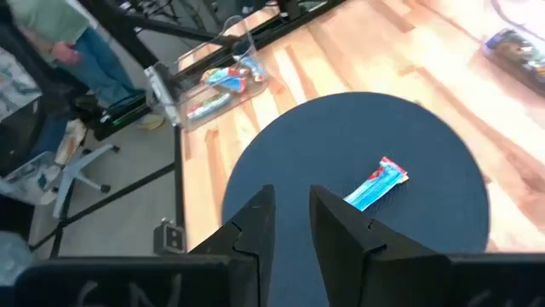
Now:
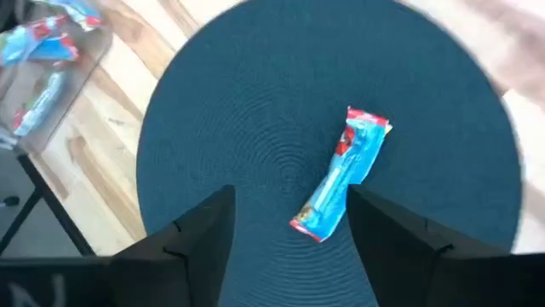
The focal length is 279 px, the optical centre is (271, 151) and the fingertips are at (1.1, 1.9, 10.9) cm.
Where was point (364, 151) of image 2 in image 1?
[384, 181]
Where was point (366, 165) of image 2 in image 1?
[382, 190]
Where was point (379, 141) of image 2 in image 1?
[396, 180]
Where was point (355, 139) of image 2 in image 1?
[381, 173]
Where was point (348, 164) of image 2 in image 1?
[371, 184]
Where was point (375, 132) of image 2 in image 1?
[395, 173]
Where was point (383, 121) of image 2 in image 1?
[403, 171]
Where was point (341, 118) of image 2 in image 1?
[376, 163]
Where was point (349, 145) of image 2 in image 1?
[377, 176]
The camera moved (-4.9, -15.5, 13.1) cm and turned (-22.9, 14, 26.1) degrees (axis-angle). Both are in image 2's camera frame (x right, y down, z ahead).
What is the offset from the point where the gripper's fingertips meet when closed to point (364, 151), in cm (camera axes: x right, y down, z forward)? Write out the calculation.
Match in image 1: (384, 181)
Lens distortion: small
Without the rotation = (384, 181) rotated by (22.9, -14, -26.1) degrees = (293, 33)
Disparity in y = 33 - 151 = -118 px
Pixels from centre = 33 - 151 = -118 px
Depth = (focal length * move down - pixels from centre * move ahead) / disparity = (279 * (-15.5) - (-118) * 13.1) / (-118) = (-4324.5 - (-1545.8)) / (-118) = -2778.7 / (-118) = 23.5 cm
Right of the camera: about 8.0 cm
Down from the camera: about 0.0 cm
From the fingertips = (right, down, depth) - fingertips = (8.0, 0.0, 23.5) - (1.1, 1.9, 10.9) = (6.9, -1.9, 12.6) cm
Is that point where the fingertips would close? no
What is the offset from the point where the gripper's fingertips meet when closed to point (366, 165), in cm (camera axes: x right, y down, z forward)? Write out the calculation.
Match in image 1: (382, 190)
Lens distortion: small
Without the rotation = (382, 190) rotated by (22.9, -14, -26.1) degrees = (294, 43)
Disparity in y = 43 - 165 = -122 px
Pixels from centre = 43 - 151 = -108 px
Depth = (focal length * move down - pixels from centre * move ahead) / disparity = (279 * (-15.5) - (-108) * 13.1) / (-122) = (-4324.5 - (-1414.8)) / (-122) = -2909.7 / (-122) = 23.8 cm
Right of the camera = (x - centre x) * depth / focal length = (366 - 271) * 23.8 / 279 = 8.1 cm
Down from the camera = (y - centre y) * depth / focal length = (165 - 151) * 23.8 / 279 = 1.2 cm
From the fingertips = (right, down, depth) - fingertips = (8.1, 1.2, 23.8) - (1.1, 1.9, 10.9) = (7.0, -0.7, 12.9) cm
Is that point where the fingertips would close? no
